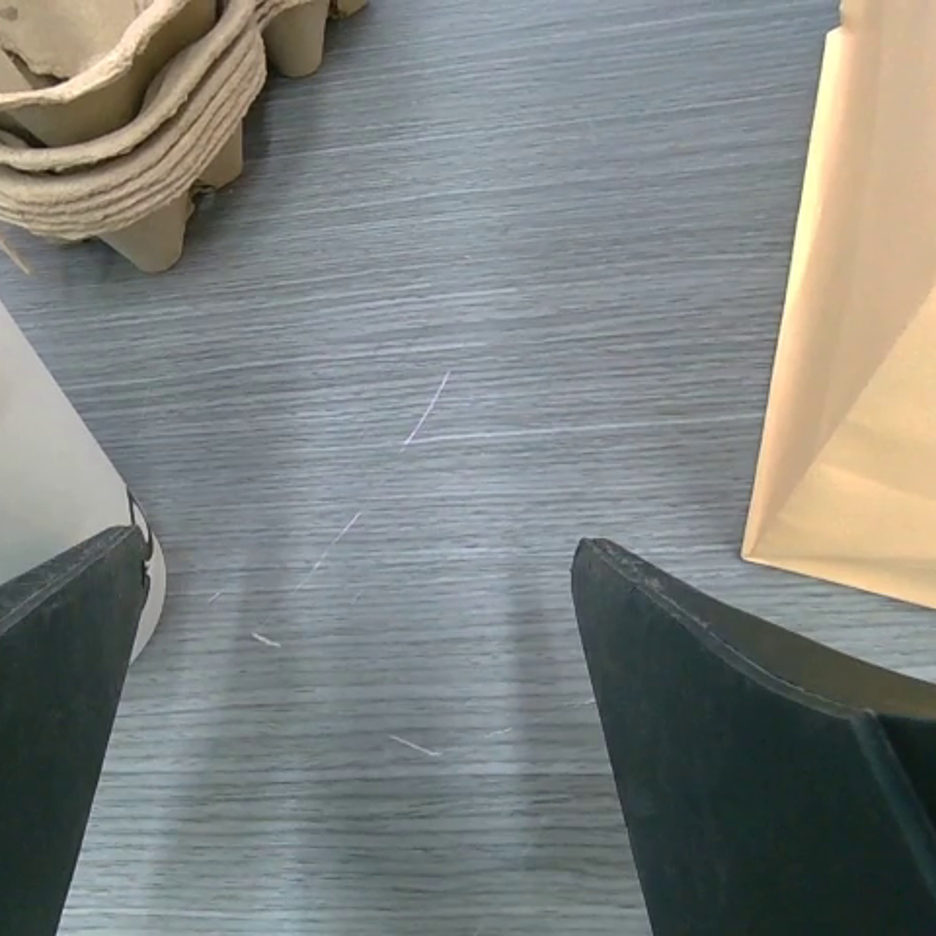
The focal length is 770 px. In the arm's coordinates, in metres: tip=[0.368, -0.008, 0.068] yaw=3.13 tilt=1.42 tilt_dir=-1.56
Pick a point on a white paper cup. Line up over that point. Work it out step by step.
White paper cup: pixel (2, 482)
Where the gripper would land: (388, 646)
Error right in the image ≈ -0.053 m
Error up in the image ≈ 0.001 m
Image right, in the arm's axes = (cos(yaw), sin(yaw)) = (cos(3.13), sin(3.13)) = (-1.000, 0.012)
Image up, in the arm's axes = (-sin(yaw), cos(yaw)) = (-0.012, -1.000)
Move = error right × image right + error up × image up = -0.053 × (-1.000, 0.012) + 0.001 × (-0.012, -1.000) = (0.053, -0.002) m
New position = tip + move = (0.368, -0.008) + (0.053, -0.002) = (0.421, -0.010) m
Distance to move = √(0.053² + (-0.002)²) = 0.053 m
Lined up before the move (within 0.02 m)? 0.053 ≥ 0.02, so no
